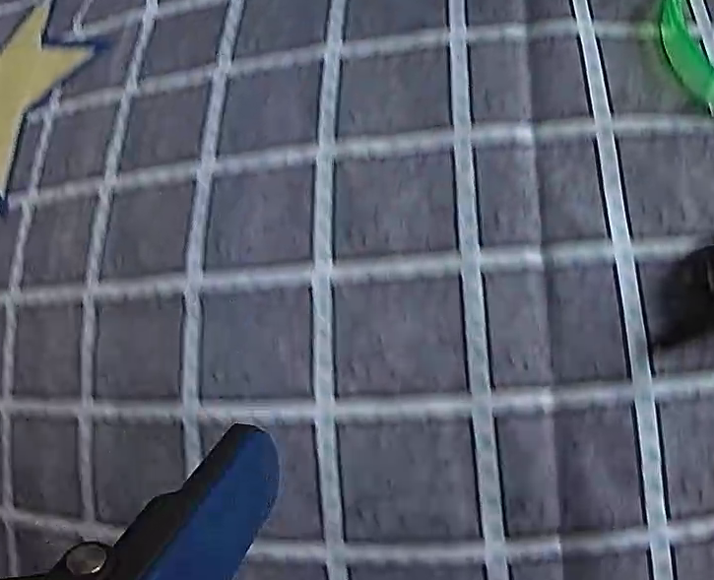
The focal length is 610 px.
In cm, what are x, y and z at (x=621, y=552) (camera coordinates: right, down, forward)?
(6.4, 6.9, 13.5)

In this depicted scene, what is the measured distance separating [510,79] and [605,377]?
9.7 cm

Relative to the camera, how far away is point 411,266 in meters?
0.171

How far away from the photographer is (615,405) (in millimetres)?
146

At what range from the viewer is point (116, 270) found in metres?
0.198

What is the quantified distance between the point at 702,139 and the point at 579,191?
0.142ft

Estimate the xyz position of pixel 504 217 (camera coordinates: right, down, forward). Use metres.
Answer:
(0.041, -0.021, 0.167)

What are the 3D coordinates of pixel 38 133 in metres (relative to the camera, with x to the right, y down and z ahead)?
(-0.141, -0.062, 0.230)

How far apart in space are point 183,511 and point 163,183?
0.457 ft

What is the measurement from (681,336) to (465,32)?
0.120m

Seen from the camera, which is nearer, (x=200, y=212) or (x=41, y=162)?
(x=200, y=212)

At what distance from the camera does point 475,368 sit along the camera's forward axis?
15.8 cm

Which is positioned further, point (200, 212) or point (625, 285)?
point (200, 212)

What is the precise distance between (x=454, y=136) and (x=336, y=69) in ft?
0.165

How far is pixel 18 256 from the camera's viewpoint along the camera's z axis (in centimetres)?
21.4

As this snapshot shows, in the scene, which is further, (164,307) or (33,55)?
(33,55)

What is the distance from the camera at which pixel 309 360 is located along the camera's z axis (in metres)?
0.172

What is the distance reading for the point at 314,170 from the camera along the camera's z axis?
187mm

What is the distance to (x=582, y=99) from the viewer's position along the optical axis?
170mm

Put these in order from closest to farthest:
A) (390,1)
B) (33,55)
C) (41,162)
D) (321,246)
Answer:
(321,246) → (390,1) → (41,162) → (33,55)

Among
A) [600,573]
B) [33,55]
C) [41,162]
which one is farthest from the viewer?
[33,55]

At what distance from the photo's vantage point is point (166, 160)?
20.5 cm

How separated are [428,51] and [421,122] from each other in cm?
2.8
